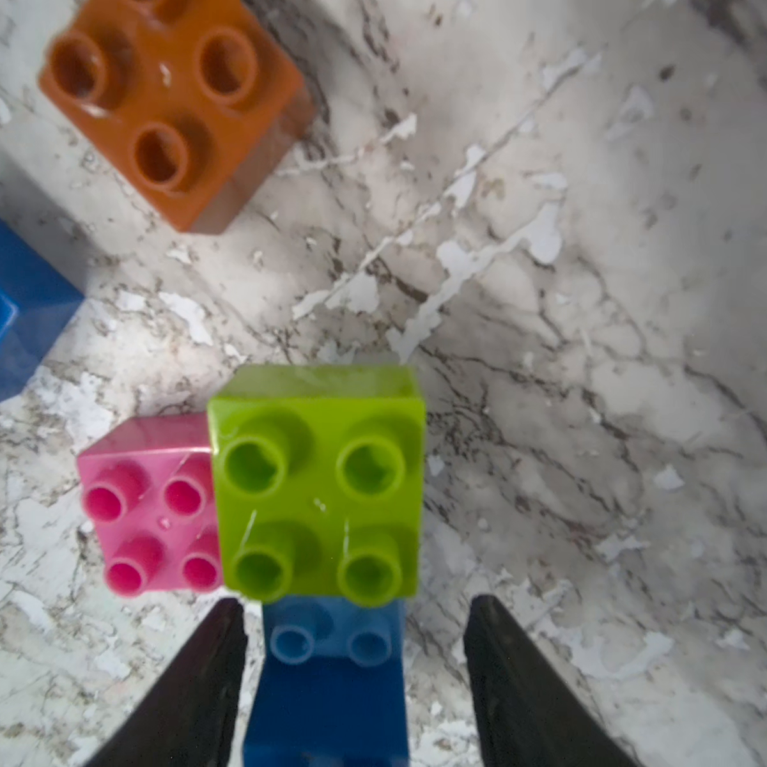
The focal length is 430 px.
1. Give me the side offset to the orange square brick @ [169, 78], measured from the fingertips. Give it in inches. Positive means right.
-1
2. Tool tip moves 2 inches along its heading. Still short of the orange square brick @ [169, 78] afterwards? (Y/N)
N
3. Must the jaws be moved left so they line up with the pink brick @ [147, 483]? (Y/N)
Y
4. In the wrist camera image, what side-to-side and up-down translation aligns the tool tip with the lime green brick @ [314, 433] (inches)? Count right and up as positive.
[0, 2]
5. Up or down, going by the wrist camera, to point the end effector at the pink brick @ [147, 483]?
up
